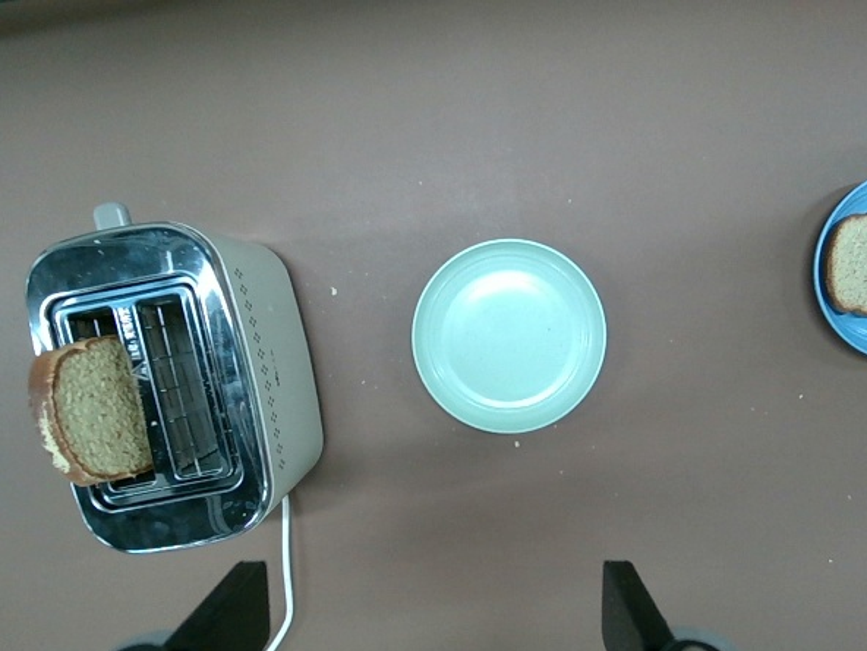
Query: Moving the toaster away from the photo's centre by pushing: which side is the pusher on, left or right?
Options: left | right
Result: right
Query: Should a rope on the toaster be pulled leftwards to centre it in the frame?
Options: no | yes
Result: no
